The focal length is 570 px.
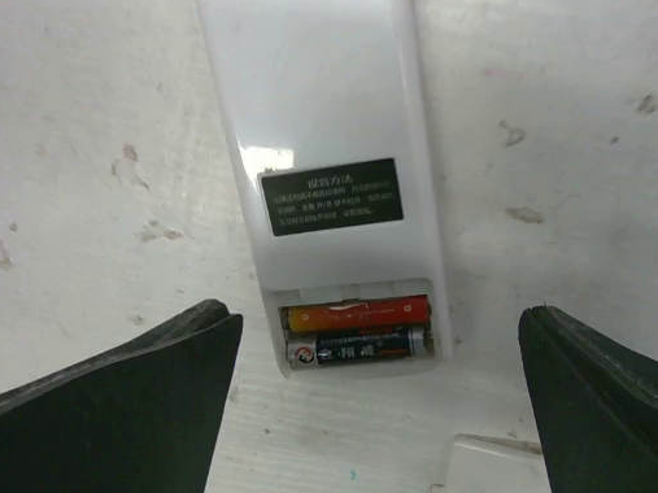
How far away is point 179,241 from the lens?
18.7cm

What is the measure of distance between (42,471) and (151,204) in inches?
4.93

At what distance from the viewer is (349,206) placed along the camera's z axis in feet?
0.502

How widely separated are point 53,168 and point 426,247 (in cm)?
12.2

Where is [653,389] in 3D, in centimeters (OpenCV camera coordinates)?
(4.9, 2.2, 8.0)

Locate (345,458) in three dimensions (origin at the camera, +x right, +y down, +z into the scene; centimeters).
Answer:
(0.6, 7.5, 20.0)

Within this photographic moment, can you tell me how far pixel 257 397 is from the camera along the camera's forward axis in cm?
20.0

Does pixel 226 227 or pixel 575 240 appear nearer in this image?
pixel 575 240

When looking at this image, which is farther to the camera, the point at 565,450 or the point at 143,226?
the point at 143,226

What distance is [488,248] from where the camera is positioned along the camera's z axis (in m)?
0.167

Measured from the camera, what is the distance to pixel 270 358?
0.194m

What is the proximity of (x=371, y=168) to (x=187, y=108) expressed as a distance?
62 millimetres

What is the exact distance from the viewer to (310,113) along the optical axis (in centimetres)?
14.7

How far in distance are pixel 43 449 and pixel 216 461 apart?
0.502 ft

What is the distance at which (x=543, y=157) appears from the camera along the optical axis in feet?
0.509

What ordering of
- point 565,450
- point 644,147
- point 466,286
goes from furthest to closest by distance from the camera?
1. point 466,286
2. point 644,147
3. point 565,450

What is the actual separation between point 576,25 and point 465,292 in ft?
0.270

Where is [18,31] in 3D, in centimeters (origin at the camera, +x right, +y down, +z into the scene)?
(-9.2, -6.4, 17.7)

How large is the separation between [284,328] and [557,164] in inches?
3.68

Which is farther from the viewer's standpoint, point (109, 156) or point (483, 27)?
point (109, 156)

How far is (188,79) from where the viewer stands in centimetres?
17.0

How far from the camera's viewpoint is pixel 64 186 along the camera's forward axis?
19.0cm

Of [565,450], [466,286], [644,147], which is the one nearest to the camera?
[565,450]
